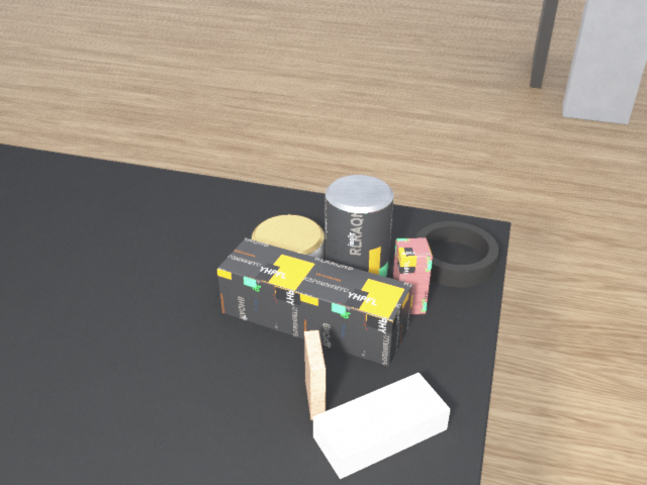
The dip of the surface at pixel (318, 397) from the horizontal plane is 90°.
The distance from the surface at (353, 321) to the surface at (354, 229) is 4 inches.
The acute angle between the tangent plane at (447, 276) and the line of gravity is 0°.
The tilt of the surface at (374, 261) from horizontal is 90°.
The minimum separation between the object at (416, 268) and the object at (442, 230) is 1 inch.
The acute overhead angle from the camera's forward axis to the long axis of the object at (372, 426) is 62°.
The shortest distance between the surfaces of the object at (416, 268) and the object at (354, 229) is 1 inch.
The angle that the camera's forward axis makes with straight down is 54°.
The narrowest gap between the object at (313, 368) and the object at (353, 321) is 2 inches.
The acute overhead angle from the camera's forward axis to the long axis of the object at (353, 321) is 66°.
